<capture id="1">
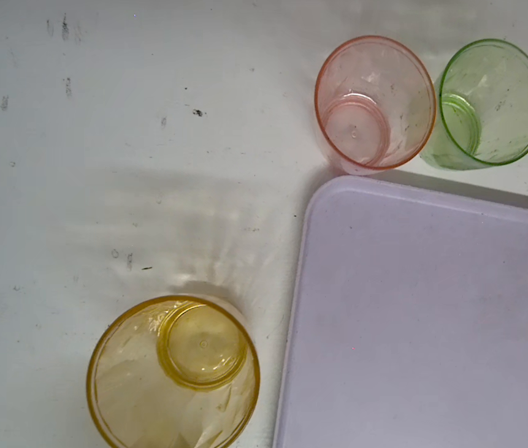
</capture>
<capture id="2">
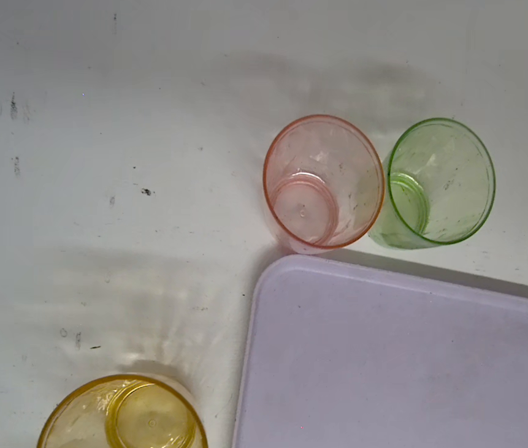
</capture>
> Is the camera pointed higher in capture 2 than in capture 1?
yes
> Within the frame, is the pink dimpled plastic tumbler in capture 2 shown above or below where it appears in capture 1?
below
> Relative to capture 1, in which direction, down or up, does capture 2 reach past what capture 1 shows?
up
